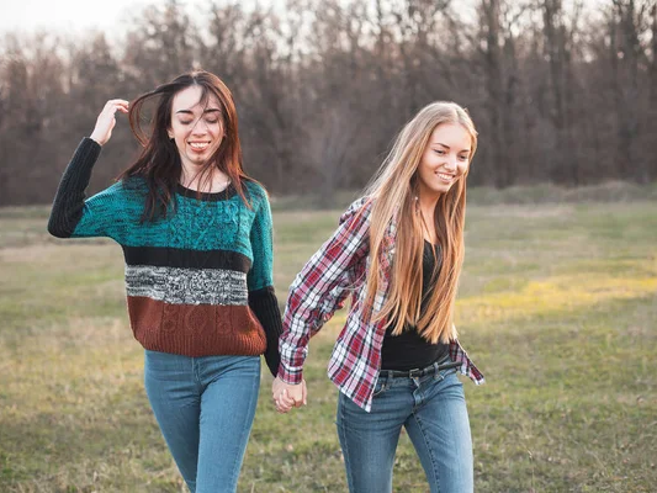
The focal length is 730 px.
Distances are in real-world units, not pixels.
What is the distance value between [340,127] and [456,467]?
3812 cm

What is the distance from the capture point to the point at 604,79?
38.0 m

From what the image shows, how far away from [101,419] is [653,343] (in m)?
5.76

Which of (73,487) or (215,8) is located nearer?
(73,487)

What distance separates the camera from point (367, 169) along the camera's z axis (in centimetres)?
4235

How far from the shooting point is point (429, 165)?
2966 millimetres

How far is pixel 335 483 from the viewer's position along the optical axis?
4746mm

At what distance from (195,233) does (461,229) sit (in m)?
1.11

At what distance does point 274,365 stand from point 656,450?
3.14m

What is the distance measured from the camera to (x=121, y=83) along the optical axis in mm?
47965

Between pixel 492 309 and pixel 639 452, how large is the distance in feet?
18.2

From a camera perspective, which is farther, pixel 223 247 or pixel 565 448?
pixel 565 448

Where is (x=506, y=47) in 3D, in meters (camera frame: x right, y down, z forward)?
(9.73, -10.91, 39.86)

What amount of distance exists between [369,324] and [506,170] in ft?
126

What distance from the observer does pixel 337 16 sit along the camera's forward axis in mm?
44997

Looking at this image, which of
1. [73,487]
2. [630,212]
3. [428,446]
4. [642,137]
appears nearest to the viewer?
[428,446]

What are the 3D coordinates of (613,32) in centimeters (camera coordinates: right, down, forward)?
(1464, -1099, 3734)

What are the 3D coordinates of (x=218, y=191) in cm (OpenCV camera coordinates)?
(-45, -23, 303)

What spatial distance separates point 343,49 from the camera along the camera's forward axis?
45.7 m

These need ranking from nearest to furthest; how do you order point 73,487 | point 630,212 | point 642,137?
point 73,487, point 630,212, point 642,137

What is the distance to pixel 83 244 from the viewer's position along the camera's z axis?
85.6 feet

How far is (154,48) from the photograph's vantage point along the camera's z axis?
4666cm

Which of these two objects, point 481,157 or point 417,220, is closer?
point 417,220
